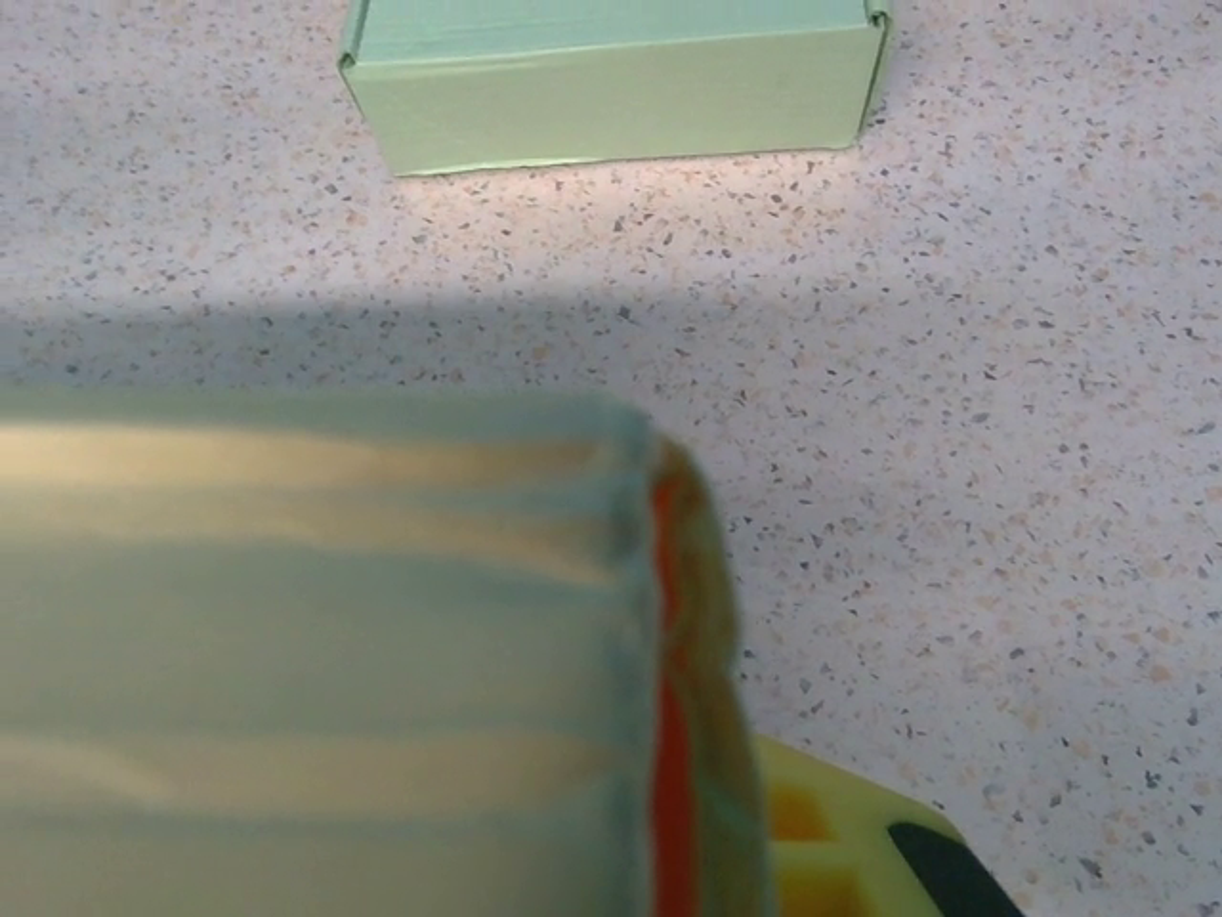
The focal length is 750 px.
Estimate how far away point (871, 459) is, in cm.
19.0
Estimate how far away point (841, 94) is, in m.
0.208
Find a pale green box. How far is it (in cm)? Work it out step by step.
Pixel: (464, 85)
Edge pixels: (350, 87), (877, 87)
Apparent size = 877 − 350 = 527 px
Real size ≈ 14.8 cm
Depth = focal length × real size / apparent size = 750 × 14.8 / 527 = 21.1 cm
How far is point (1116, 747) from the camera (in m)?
0.160
